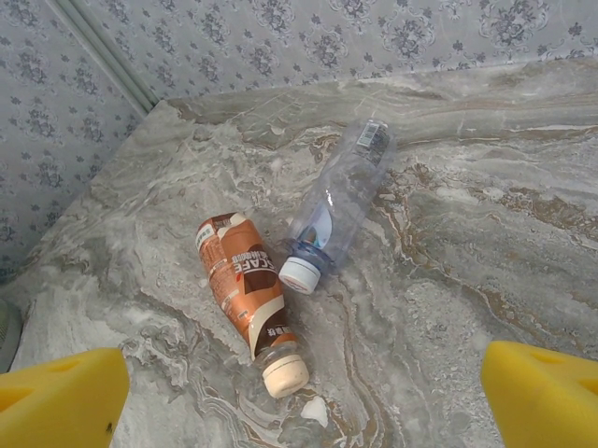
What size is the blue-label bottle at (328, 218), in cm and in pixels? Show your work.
True span ~ 18.0 cm
Endpoints: (290, 288), (381, 121)
Span in the image = sqrt((381 - 290)**2 + (288 - 121)**2) = 190 px
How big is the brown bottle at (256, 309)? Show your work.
True span ~ 16.4 cm
Endpoints: (214, 217), (294, 391)
Span in the image = sqrt((294 - 214)**2 + (391 - 217)**2) = 192 px
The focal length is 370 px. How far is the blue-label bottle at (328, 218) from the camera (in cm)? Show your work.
Depth = focal length * true span / span in the image = 370 * 18.0 / 190 = 35.1 cm
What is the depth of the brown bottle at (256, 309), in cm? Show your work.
Depth = focal length * true span / span in the image = 370 * 16.4 / 192 = 31.6 cm
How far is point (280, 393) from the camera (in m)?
0.262
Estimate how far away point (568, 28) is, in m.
0.385
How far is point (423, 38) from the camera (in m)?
0.450
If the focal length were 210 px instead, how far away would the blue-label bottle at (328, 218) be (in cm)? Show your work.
Depth = focal length * true span / span in the image = 210 * 18.0 / 190 = 19.9 cm
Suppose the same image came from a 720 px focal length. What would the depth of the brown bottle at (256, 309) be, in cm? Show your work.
Depth = focal length * true span / span in the image = 720 * 16.4 / 192 = 61.5 cm
